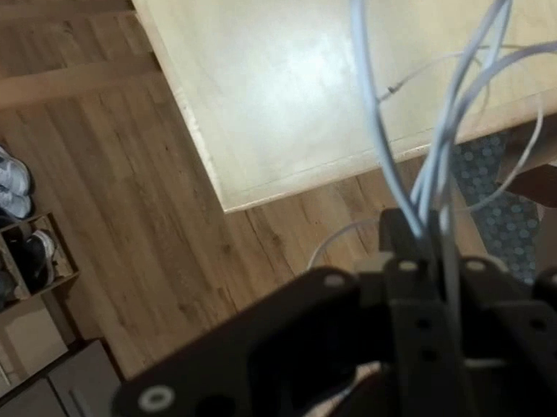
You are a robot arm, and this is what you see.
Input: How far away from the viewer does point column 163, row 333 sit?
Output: Point column 163, row 333 sits 1.92 m from the camera.
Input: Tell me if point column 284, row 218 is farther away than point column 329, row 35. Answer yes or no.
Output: Yes.
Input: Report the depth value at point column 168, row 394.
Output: Along the camera's viewing axis, point column 168, row 394 is 0.09 m out.
